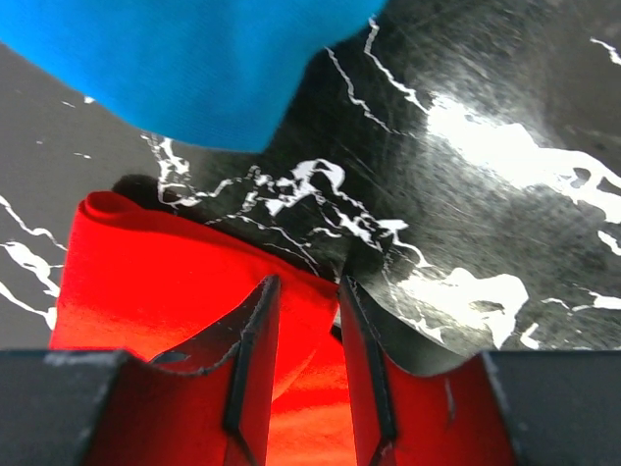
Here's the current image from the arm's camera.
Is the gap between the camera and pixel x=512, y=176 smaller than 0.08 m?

no

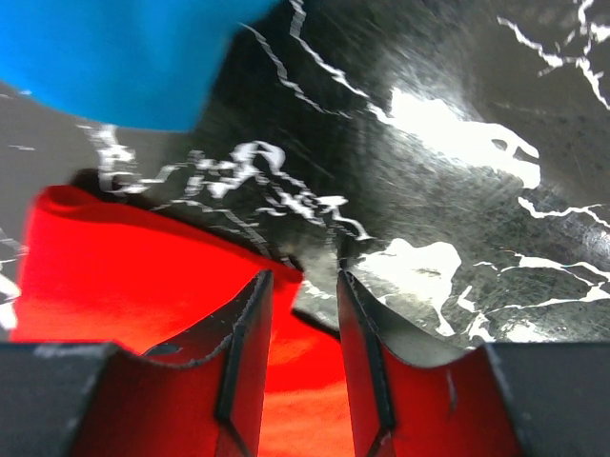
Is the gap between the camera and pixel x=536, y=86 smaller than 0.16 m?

yes

